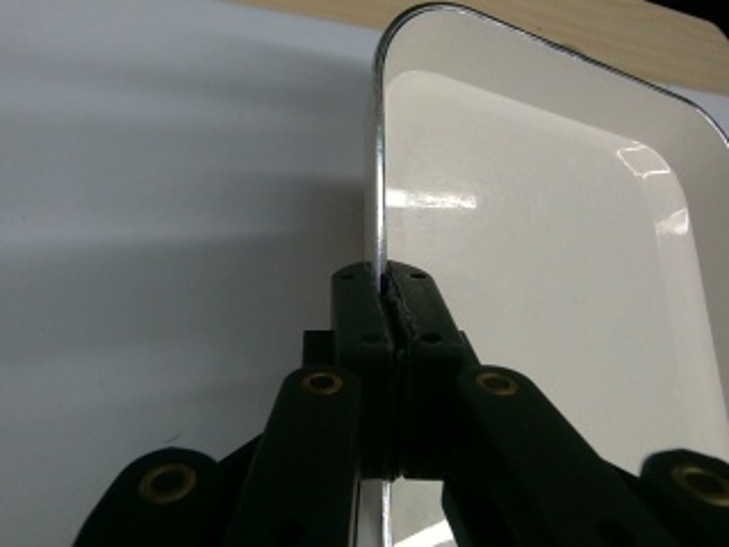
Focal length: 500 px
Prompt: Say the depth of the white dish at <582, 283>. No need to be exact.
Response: 20 cm

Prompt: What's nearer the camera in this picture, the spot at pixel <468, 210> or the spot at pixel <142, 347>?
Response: the spot at pixel <142, 347>

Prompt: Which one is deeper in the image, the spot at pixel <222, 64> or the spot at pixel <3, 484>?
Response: the spot at pixel <222, 64>

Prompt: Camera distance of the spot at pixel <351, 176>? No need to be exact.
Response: 19 cm

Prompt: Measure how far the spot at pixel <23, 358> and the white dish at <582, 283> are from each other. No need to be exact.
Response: 19 cm

